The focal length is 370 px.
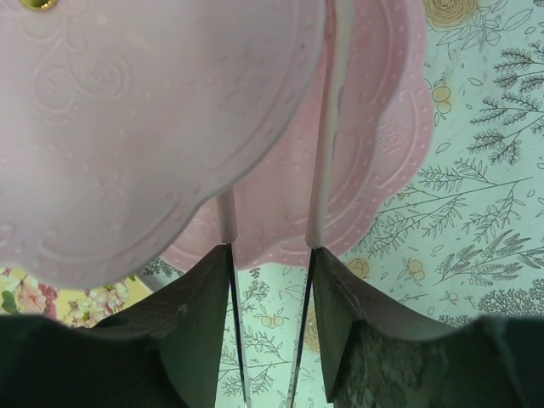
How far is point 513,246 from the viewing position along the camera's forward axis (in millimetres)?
268

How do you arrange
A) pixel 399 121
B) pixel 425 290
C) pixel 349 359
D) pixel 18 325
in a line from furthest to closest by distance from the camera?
pixel 425 290
pixel 399 121
pixel 349 359
pixel 18 325

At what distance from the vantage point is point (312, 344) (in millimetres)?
306

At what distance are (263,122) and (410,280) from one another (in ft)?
0.842

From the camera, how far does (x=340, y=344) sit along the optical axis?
0.082 m

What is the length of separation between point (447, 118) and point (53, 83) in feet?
0.852

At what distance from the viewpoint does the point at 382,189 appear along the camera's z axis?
264mm

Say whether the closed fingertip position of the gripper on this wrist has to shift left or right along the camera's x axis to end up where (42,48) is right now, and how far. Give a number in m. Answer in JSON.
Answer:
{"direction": "left", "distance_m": 0.053}

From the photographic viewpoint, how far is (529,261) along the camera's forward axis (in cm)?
26.7

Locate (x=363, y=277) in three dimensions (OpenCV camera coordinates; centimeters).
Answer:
(7.3, 5.9, 29.2)

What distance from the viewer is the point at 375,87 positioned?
0.491 ft

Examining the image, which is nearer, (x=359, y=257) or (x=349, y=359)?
(x=349, y=359)

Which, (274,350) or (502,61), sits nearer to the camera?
(502,61)

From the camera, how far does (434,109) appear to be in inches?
10.60

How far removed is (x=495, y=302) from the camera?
275mm

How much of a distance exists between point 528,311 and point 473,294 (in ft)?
0.132

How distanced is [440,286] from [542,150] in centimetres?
12.1

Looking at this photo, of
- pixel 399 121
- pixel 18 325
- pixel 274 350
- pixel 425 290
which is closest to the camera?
pixel 18 325

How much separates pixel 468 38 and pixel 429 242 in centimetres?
15.0

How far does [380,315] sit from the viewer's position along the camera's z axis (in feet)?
0.250

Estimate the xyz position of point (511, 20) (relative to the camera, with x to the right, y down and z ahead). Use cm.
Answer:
(16.7, -12.8, 25.4)

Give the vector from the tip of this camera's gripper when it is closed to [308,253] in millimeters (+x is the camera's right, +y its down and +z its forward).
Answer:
(28, 17, 127)

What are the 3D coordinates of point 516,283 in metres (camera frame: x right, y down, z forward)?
(0.182, 0.059, 0.270)

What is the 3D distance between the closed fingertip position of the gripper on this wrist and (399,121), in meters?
0.160

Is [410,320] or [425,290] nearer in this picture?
[410,320]

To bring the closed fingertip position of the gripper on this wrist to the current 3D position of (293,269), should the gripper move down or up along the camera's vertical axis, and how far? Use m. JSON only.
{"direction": "down", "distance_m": 0.034}

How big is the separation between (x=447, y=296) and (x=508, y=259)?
51mm
